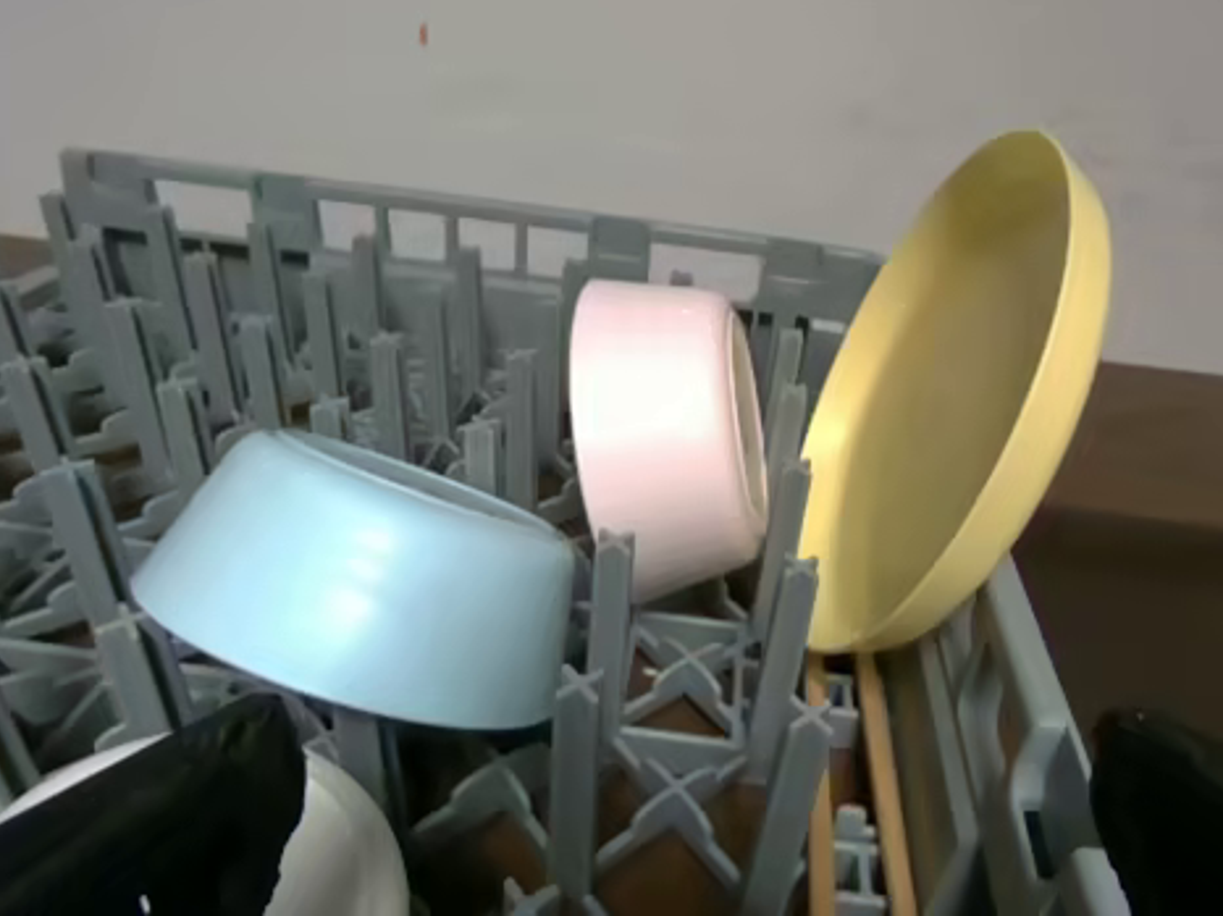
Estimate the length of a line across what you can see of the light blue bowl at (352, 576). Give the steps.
Physical span ≈ 10.0 cm
Opposite edges: (180, 520), (563, 648)
Span in the image = √((563 − 180)² + (648 − 520)²) = 404 px
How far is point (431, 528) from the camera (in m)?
0.20
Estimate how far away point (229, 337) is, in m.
0.44
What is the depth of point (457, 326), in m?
0.45
